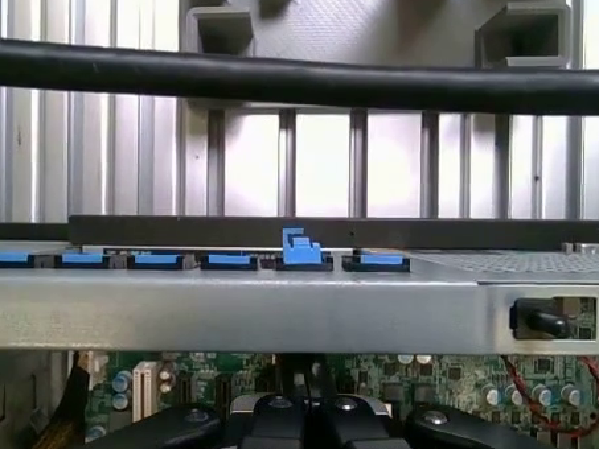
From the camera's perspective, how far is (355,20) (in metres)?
0.287

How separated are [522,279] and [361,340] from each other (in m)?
0.041

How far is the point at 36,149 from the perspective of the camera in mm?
283

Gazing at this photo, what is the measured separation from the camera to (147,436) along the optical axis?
9.8 cm

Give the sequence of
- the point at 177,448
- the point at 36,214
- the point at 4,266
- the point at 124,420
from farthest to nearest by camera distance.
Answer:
the point at 36,214 → the point at 124,420 → the point at 4,266 → the point at 177,448

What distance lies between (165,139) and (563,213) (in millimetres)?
225

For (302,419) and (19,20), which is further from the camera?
(19,20)

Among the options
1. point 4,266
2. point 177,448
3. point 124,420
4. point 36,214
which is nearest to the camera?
point 177,448

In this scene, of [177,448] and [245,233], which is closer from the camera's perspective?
[177,448]

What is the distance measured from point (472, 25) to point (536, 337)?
21.9cm

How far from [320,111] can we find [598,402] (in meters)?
0.210

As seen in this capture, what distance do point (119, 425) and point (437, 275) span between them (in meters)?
0.201

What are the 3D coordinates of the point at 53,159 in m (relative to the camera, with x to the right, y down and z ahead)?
(-0.138, -0.037, 0.283)

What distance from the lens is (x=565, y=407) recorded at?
276 millimetres

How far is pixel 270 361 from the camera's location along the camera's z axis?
0.884 ft

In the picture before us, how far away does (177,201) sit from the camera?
0.940ft

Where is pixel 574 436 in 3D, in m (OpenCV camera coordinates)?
(0.139, 0.108, 0.272)

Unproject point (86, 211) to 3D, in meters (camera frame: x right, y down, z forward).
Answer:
(-0.119, -0.007, 0.283)

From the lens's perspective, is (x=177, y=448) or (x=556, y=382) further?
(x=556, y=382)

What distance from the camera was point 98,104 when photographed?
0.285 meters

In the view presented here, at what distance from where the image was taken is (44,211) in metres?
0.282

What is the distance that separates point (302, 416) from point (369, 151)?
203 millimetres

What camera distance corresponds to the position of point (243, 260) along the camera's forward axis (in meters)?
0.140
